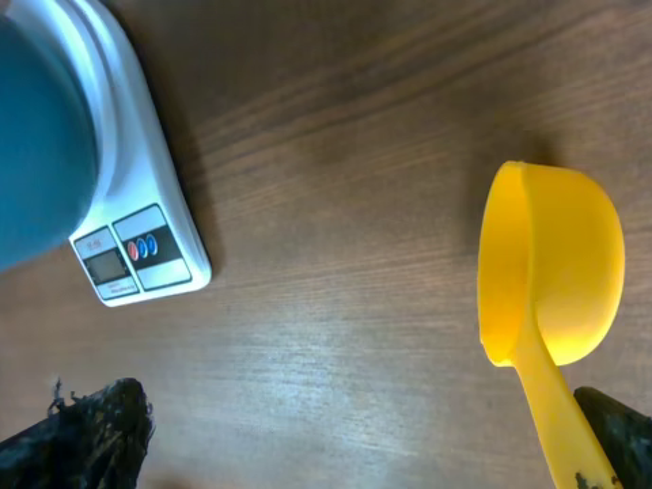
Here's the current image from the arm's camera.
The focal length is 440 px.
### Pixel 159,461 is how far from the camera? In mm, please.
438

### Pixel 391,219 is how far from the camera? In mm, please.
210

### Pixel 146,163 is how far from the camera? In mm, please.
288

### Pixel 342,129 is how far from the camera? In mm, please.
215

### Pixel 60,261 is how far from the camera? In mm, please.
466

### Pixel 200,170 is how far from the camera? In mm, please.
291

